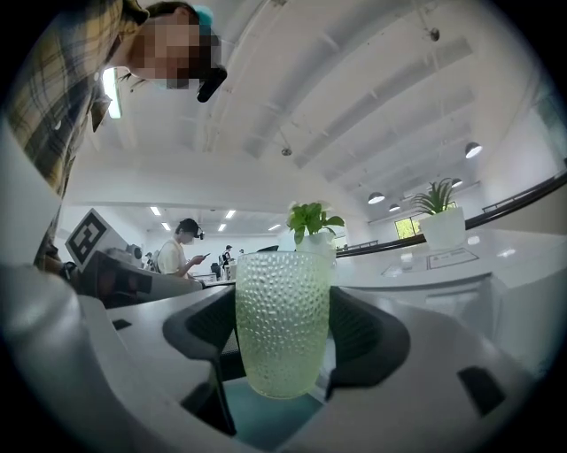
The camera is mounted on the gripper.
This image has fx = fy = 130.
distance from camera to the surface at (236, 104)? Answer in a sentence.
In this image, the depth of the surface at (236, 104) is roughly 181.6 cm.
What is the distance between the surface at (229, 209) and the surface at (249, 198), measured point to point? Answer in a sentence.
The vector from the surface at (229, 209) to the surface at (249, 198) has a length of 56.0 cm.
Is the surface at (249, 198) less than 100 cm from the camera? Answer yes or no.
No.
